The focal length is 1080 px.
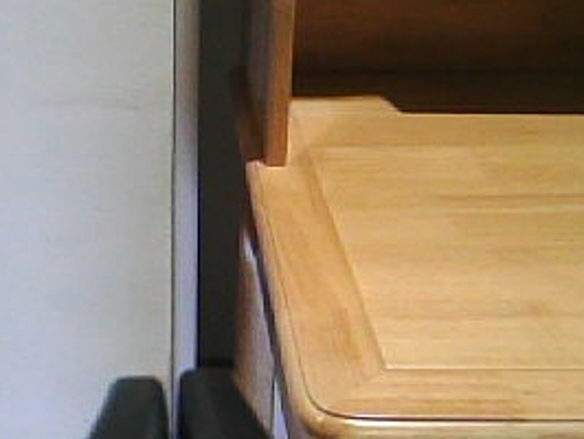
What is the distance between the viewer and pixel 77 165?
0.734m

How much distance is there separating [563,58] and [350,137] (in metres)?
0.250

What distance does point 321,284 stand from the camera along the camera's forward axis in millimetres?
593

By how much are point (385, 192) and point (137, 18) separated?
0.199 metres

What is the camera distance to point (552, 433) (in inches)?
19.33

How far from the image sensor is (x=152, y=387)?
0.116 meters

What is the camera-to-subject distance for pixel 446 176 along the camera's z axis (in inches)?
28.58

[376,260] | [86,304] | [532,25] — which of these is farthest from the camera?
[532,25]

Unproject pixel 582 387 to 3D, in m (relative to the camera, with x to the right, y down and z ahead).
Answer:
(0.129, 0.075, 0.514)

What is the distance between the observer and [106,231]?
753mm

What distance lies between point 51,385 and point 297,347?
1.013ft

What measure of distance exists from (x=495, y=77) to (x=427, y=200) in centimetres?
25.2

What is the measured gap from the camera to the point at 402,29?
91.2 centimetres

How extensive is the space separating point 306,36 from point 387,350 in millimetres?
432

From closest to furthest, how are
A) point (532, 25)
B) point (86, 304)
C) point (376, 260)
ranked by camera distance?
point (376, 260), point (86, 304), point (532, 25)

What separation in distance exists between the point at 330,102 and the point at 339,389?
0.376 meters

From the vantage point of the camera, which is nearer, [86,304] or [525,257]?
[525,257]

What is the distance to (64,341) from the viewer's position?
77.1 centimetres

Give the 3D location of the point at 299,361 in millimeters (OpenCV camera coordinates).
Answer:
(3, 67, 522)

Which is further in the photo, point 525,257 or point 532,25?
point 532,25

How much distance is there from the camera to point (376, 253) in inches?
24.75

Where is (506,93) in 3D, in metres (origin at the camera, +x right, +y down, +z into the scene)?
(0.165, -0.099, 0.872)
